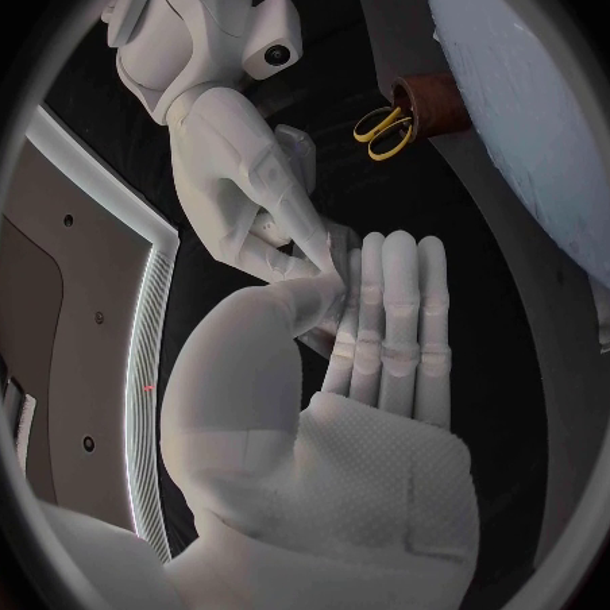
In this photo, of the point at 451,285 and the point at 211,288, the one closer to the camera is the point at 451,285.
In this photo, of the point at 347,128 and the point at 157,381, the one closer to the camera is the point at 347,128.
In this photo, of the point at 158,354 and the point at 331,199, the one closer to the camera is the point at 331,199.
Going straight from the point at 347,128 to the point at 157,381 covers 1688 millimeters.
Measured point to point, the point at 155,207 and the point at 158,354 are 922 millimeters apart.
